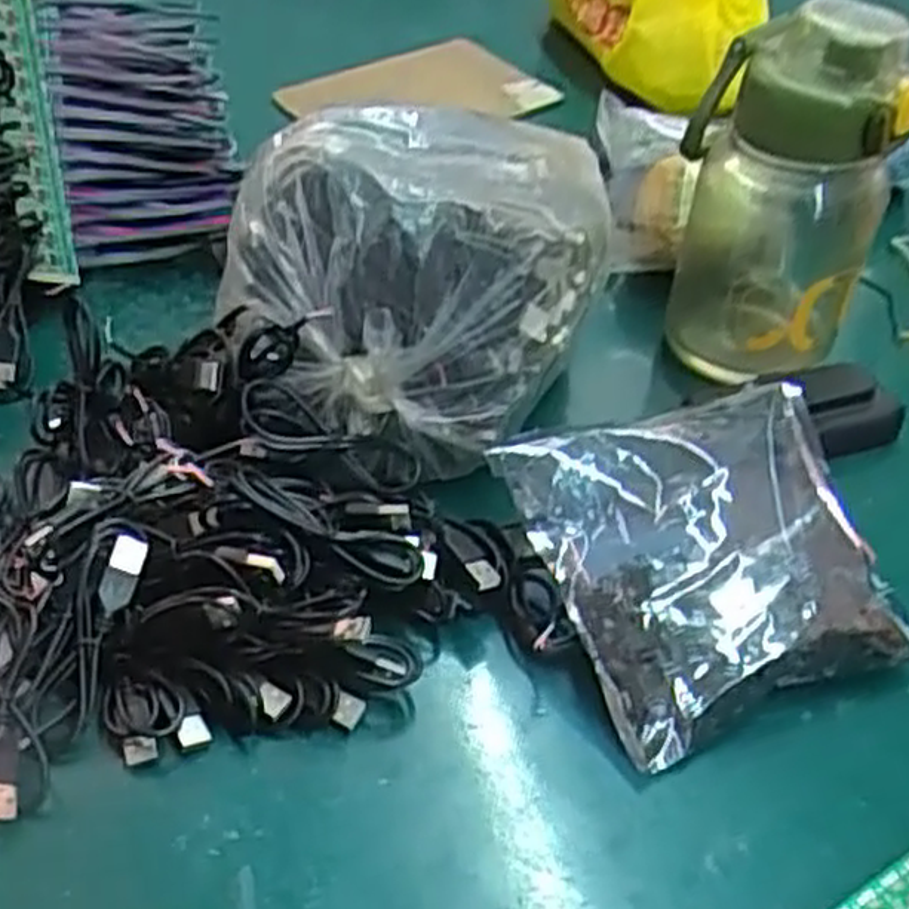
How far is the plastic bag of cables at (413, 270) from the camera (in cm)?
50.1
